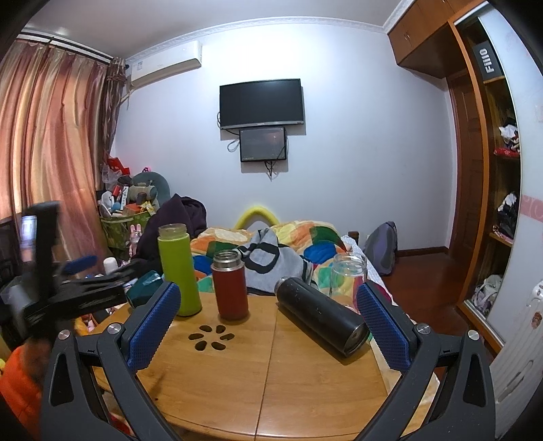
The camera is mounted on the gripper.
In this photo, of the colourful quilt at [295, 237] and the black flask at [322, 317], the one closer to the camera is the black flask.
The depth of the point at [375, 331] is 3 inches.
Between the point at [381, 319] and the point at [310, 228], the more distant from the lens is the point at [310, 228].
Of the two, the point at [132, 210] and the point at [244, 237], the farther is the point at [132, 210].
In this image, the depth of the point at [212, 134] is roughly 71 inches.
